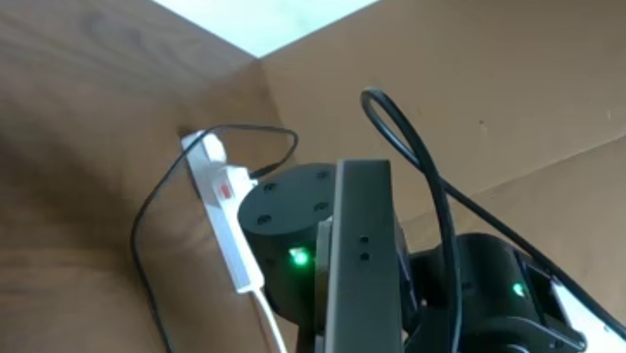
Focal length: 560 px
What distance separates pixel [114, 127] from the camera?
23.8 inches.
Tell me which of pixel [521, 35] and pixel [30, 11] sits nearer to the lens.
Pixel [30, 11].
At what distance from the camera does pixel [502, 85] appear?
38.2 inches.
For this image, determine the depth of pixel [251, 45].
42.7 inches.
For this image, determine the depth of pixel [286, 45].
44.1 inches.
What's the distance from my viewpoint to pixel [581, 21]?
36.2 inches.
